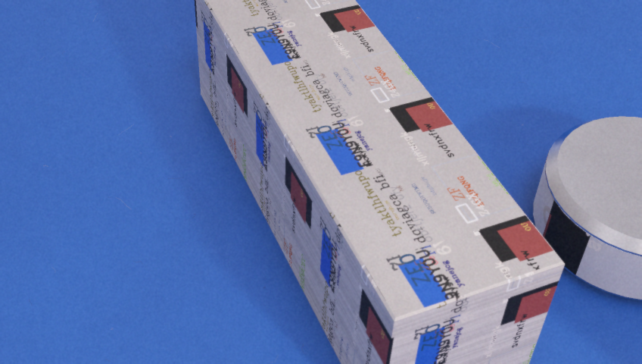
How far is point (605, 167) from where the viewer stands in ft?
1.25

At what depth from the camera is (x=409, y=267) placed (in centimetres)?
29.4

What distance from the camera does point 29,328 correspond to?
0.35 m

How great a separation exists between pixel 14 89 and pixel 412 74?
8.37 inches

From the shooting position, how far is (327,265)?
330mm

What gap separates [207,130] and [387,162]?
13.8 centimetres

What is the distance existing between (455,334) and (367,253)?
0.04 metres

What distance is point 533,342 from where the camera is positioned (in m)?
0.33

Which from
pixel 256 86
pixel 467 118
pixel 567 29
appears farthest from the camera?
pixel 567 29

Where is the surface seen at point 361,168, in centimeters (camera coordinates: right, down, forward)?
(1.5, -0.5, 32.7)

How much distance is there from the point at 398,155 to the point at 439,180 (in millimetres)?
19

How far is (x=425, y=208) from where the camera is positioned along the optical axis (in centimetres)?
31.4

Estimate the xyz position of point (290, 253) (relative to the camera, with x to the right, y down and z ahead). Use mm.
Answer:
(-13, 30, 374)

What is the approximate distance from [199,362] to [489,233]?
12.3 centimetres

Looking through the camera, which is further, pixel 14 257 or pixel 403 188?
pixel 14 257

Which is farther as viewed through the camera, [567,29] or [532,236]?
[567,29]

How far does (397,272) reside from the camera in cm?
29.3

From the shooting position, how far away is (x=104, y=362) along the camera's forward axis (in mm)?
343

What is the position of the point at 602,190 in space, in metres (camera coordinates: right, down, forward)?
(0.116, 0.004, 0.371)

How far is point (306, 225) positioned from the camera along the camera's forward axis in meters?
0.34

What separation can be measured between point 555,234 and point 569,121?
0.10m

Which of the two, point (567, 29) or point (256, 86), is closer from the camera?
point (256, 86)

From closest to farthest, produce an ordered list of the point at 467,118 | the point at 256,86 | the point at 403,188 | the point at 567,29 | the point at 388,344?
the point at 388,344 < the point at 403,188 < the point at 256,86 < the point at 467,118 < the point at 567,29
